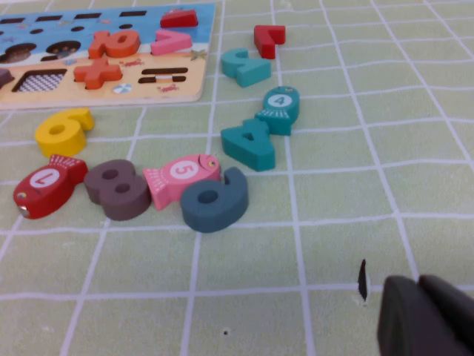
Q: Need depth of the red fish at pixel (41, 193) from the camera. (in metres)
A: ~0.232 metres
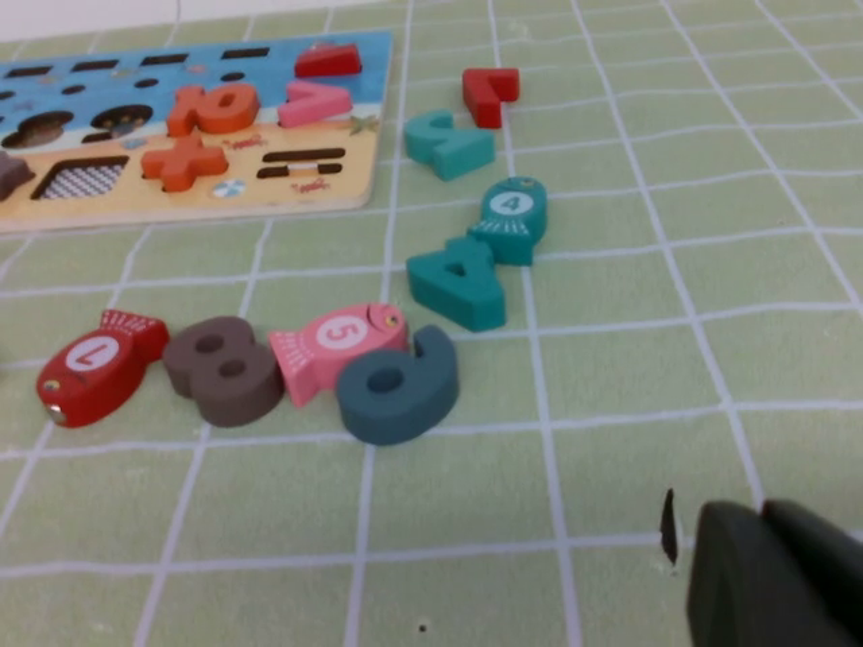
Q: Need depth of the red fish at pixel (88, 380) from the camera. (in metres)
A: ~0.235 metres
